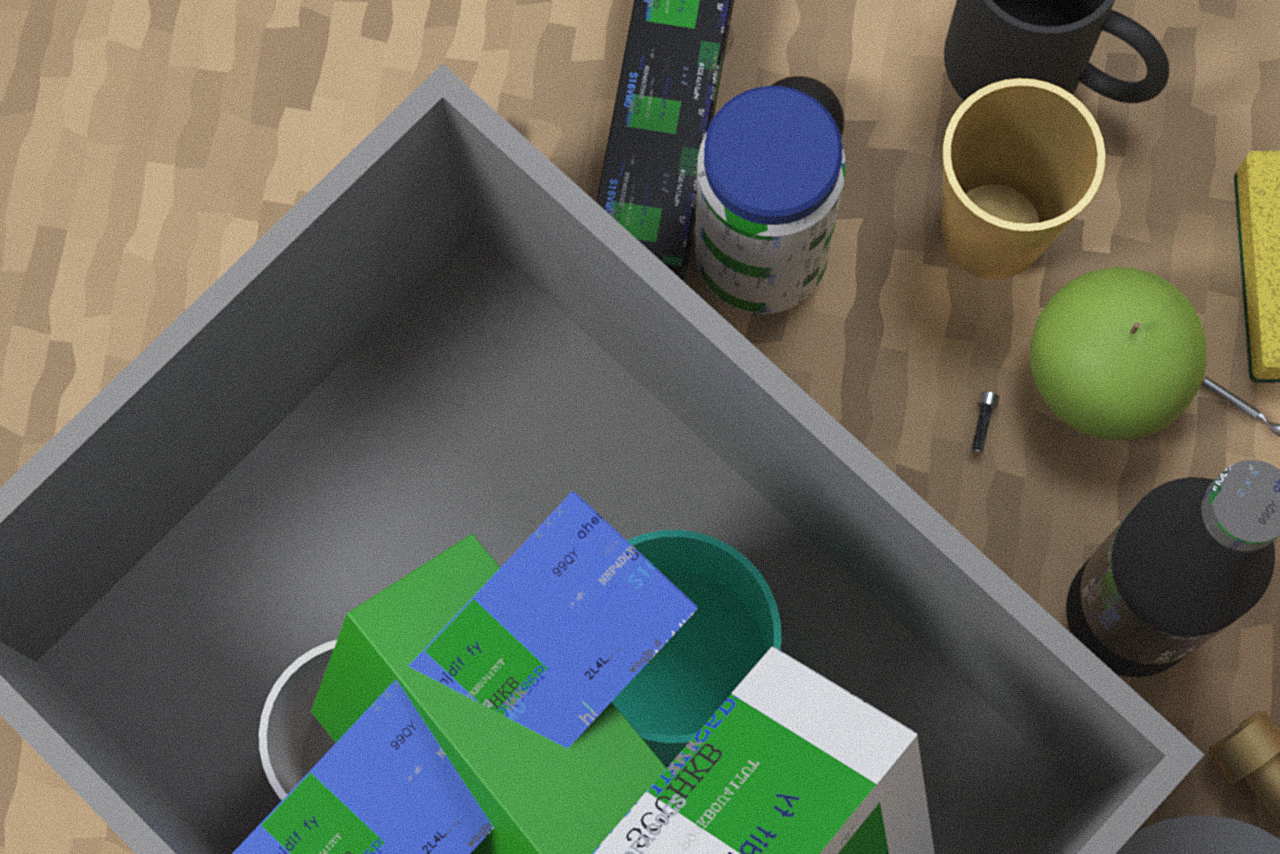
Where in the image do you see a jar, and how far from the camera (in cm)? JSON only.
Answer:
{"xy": [767, 199], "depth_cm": 98.2}

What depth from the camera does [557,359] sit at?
1.107 m

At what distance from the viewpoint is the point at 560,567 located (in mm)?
875

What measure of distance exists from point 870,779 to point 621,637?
10.6cm

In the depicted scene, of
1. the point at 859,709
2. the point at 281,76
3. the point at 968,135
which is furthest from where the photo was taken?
the point at 281,76

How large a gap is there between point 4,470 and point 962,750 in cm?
45.2

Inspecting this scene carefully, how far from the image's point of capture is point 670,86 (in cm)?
110.3

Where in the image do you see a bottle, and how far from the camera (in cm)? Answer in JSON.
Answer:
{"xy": [1178, 569], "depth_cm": 91.2}

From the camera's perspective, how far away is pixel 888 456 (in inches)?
43.17

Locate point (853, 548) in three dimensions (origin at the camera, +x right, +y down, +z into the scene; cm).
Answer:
(9.1, 5.2, 102.9)

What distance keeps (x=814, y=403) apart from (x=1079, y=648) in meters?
0.137

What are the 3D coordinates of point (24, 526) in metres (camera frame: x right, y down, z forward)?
(-0.241, 0.039, 0.943)

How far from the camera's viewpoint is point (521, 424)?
1.099 m

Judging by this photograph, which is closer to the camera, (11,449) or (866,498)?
(866,498)

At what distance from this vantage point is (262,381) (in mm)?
1040

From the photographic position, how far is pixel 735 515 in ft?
3.568

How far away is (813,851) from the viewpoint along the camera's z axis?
0.821 meters

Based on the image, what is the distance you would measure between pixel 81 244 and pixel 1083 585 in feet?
1.597
